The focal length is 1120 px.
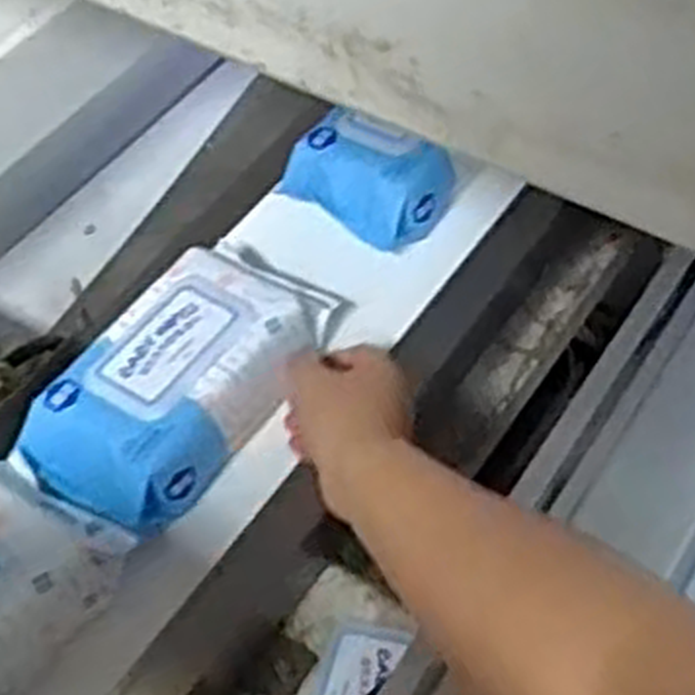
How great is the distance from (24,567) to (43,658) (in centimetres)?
5.0

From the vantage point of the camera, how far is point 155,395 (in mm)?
656

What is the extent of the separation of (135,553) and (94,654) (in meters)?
0.056

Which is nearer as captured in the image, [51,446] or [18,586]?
[18,586]

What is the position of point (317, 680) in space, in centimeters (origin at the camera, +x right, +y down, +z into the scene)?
(-1.6, 19.5, 67.1)

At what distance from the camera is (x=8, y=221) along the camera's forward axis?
1122 millimetres

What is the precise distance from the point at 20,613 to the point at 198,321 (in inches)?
7.53

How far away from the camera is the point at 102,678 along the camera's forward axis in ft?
2.062

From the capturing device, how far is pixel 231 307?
0.696 meters

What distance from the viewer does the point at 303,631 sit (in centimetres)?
69.2

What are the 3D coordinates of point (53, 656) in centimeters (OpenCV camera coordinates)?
(-15.2, 16.1, 61.4)

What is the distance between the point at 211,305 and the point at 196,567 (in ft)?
0.513

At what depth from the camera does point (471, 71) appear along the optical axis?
15.5 cm

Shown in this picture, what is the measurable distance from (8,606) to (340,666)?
0.191 metres

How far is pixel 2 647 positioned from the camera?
1.959 feet

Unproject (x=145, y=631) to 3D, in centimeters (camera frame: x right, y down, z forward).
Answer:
(-11.0, 15.6, 64.0)

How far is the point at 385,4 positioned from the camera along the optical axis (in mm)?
155

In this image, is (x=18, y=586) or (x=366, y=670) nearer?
(x=18, y=586)

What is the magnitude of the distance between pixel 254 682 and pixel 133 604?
93 mm

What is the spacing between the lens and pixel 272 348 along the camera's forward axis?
0.684 metres
